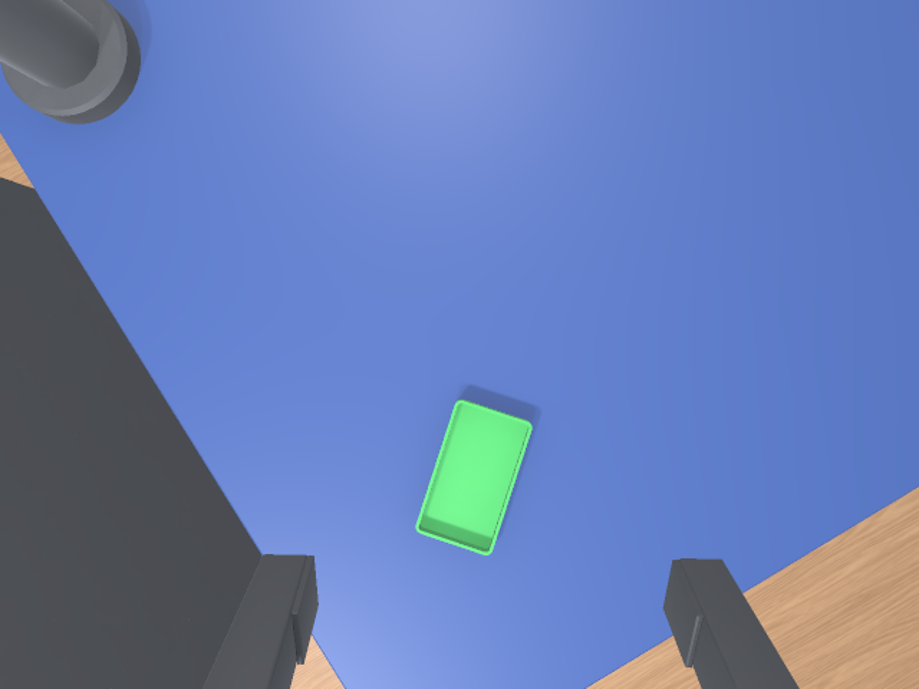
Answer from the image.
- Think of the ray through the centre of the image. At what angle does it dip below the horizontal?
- Approximately 87°.
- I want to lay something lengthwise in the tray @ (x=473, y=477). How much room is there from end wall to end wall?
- Approximately 9 centimetres.
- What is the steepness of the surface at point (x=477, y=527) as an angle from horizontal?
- Approximately 0°.
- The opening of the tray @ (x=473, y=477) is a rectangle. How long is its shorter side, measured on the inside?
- Approximately 5 centimetres.
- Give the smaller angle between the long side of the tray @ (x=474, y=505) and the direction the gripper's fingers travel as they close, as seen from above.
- Approximately 73°.
